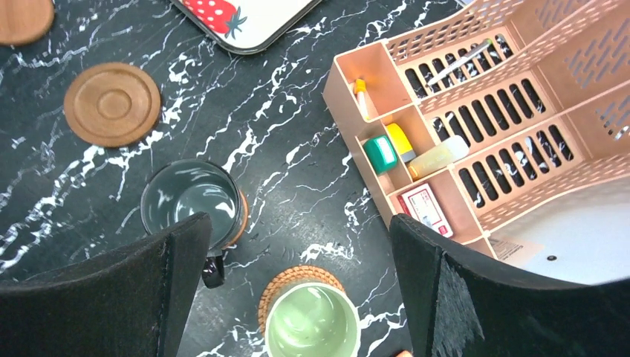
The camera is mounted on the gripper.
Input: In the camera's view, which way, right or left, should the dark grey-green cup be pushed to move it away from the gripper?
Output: left
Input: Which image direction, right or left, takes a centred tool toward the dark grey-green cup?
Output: left
